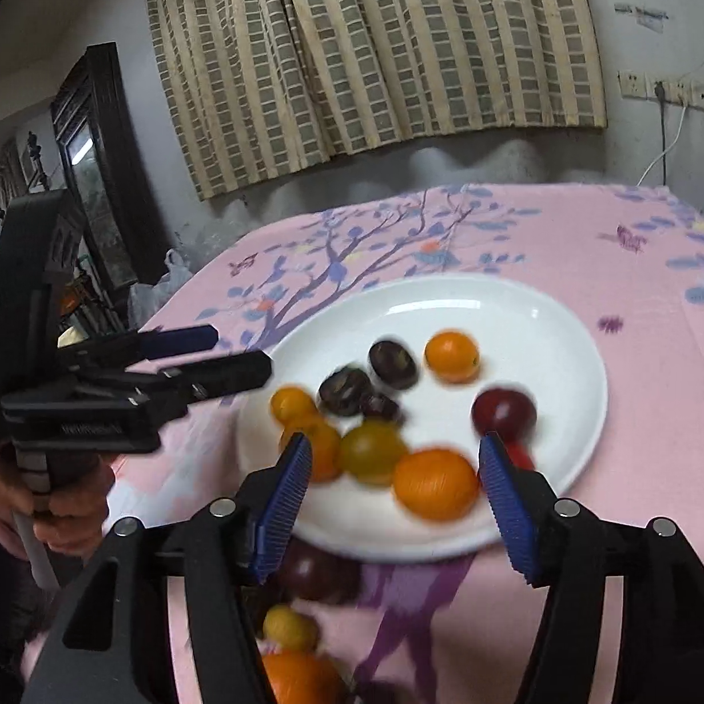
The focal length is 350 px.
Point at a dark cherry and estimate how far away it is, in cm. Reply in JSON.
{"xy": [393, 364], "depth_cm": 26.0}
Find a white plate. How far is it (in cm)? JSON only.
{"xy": [532, 343], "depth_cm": 25.9}
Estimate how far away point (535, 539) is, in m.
0.067
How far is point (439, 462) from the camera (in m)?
0.165
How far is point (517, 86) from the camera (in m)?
0.641
